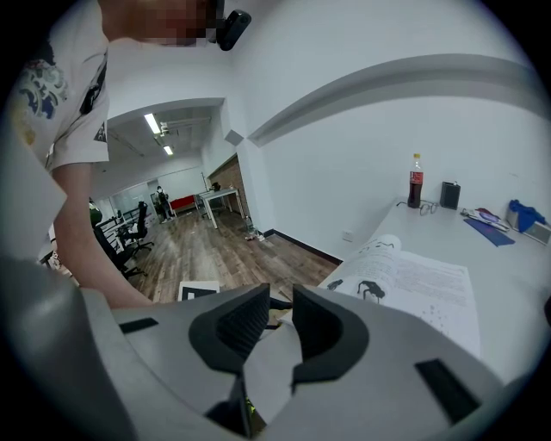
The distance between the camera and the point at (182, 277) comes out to 141 centimeters.
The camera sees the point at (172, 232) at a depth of 323 centimeters.
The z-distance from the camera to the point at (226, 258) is 171 centimeters.
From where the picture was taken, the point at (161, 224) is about 453 centimeters away.
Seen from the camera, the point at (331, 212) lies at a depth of 111 centimeters.
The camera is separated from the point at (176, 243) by 246 centimeters.
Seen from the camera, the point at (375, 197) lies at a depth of 75 centimeters.
